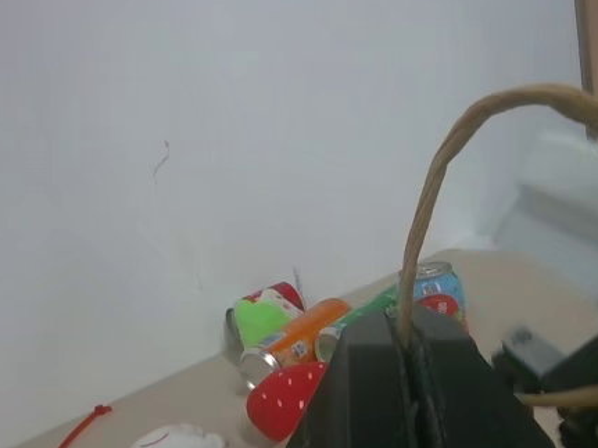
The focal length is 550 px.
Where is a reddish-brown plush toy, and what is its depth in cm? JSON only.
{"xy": [278, 402], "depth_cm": 44.4}
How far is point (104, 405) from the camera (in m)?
0.62
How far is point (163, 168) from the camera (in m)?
0.65
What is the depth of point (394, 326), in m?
0.09
